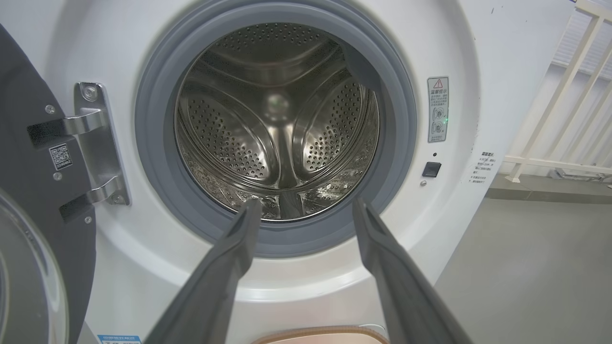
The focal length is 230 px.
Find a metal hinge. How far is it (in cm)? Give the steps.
Pixel: (88, 125)
Edges: (76, 84), (103, 200)
Apparent size = sqrt((103 - 76)**2 + (200 - 84)**2) = 119 px
True size ~ 12.9 cm
Depth = focal length * true size / apparent size = 230 * 12.9 / 119 = 24.9 cm
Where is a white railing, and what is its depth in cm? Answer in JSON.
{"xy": [519, 160], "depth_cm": 134.1}
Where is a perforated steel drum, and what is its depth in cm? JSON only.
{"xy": [277, 117], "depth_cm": 65.6}
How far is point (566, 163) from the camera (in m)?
1.392
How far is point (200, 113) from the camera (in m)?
0.621
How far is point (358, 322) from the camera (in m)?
0.477
